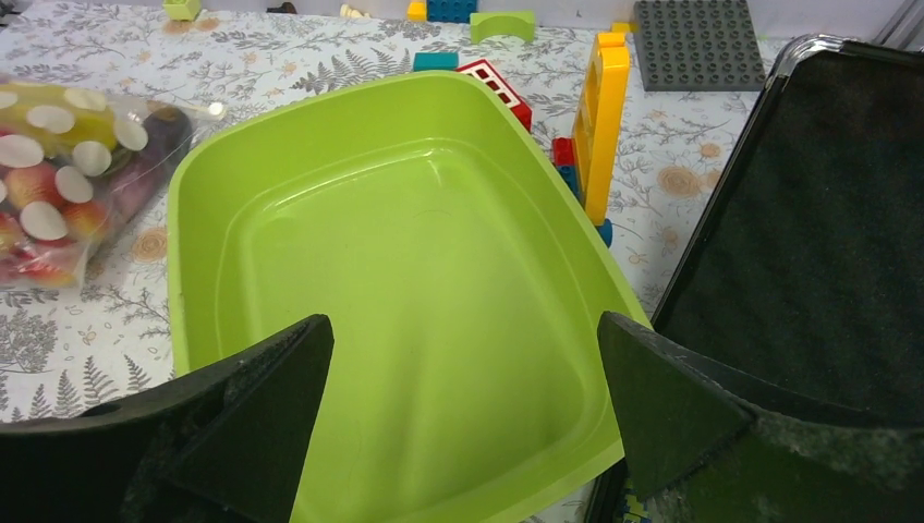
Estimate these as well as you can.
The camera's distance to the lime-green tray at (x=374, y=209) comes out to 439 mm.
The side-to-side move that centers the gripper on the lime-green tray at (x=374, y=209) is 85 mm left.
